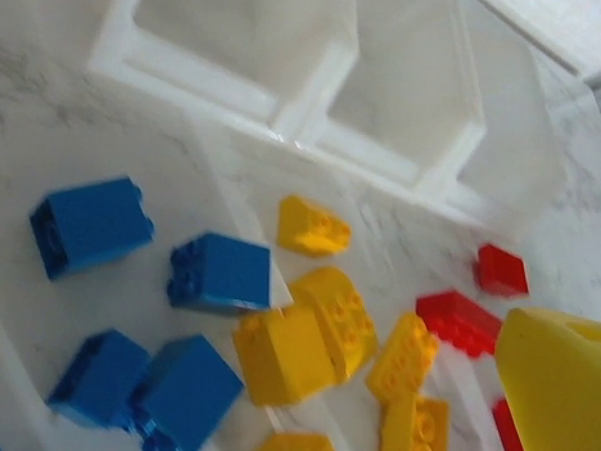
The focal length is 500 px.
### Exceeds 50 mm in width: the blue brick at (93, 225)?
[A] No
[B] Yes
A

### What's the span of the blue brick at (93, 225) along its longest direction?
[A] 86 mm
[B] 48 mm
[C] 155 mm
B

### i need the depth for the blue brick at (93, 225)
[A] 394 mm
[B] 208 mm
B

